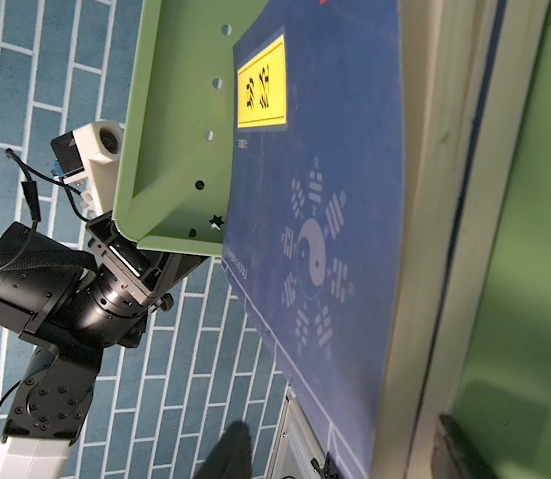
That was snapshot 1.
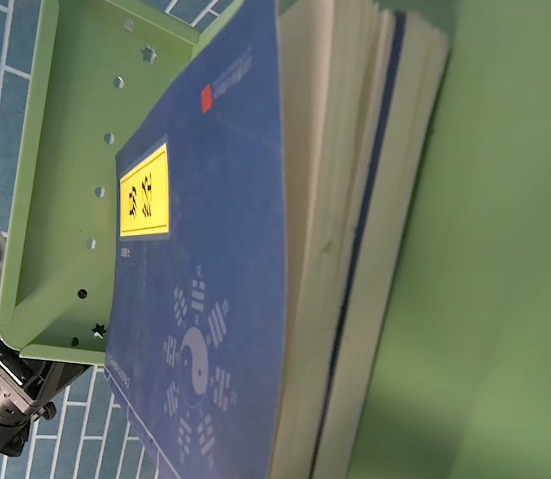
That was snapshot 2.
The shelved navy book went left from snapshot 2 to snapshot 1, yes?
no
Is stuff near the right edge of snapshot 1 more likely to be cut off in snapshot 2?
no
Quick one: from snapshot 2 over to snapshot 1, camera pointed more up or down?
down
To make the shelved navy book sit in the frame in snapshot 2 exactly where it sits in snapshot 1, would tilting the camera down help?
yes
